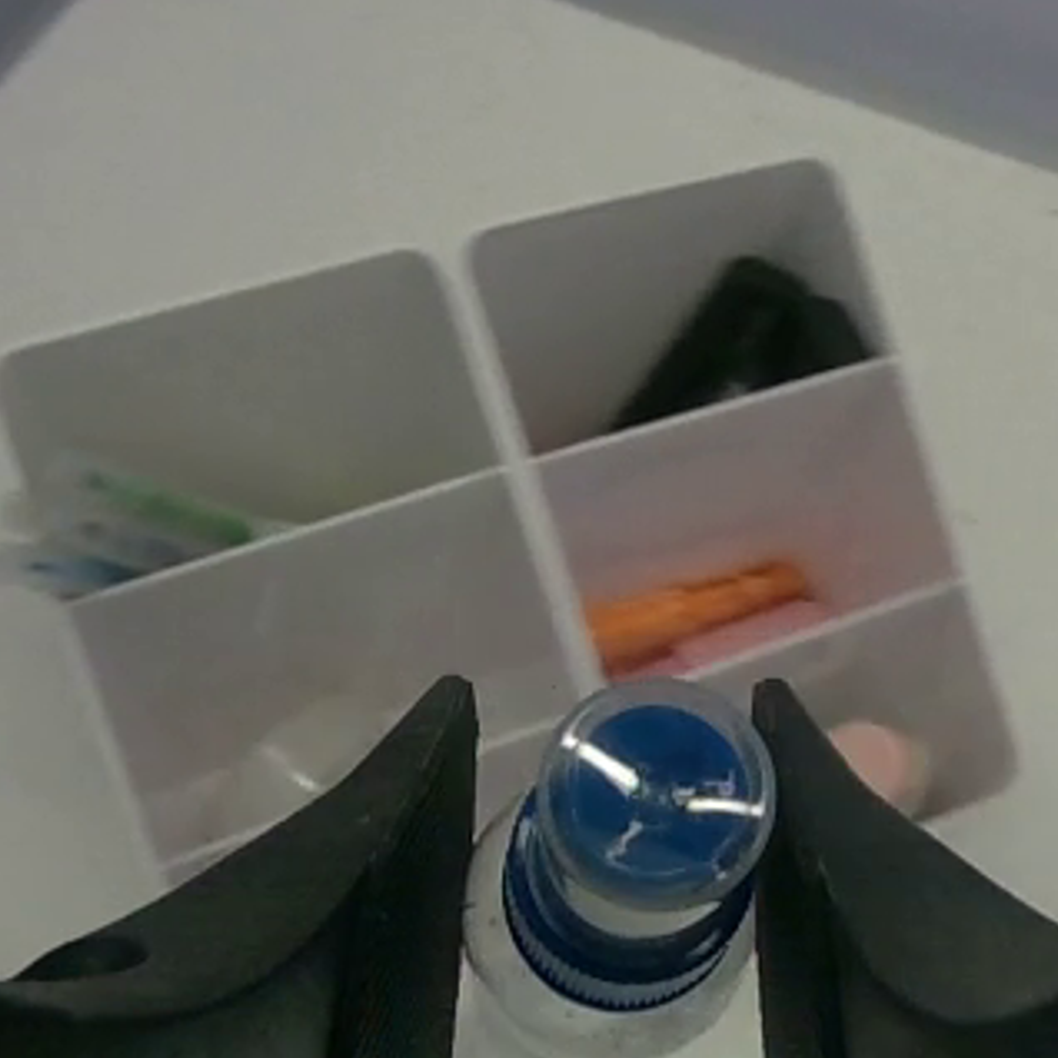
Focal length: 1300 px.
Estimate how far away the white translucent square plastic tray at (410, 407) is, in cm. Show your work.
Real span ~ 19.0 cm
Edge pixels: (88, 675), (925, 471)
Span in pixels = sqrt((925 - 88)**2 + (675 - 471)**2) = 862 px
Distance from the camera = focal length * real span / span in pixels = 1300 * 19.0 / 862 = 28.7 cm
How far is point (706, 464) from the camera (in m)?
0.309
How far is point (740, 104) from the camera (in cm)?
50.1
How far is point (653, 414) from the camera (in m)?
0.352
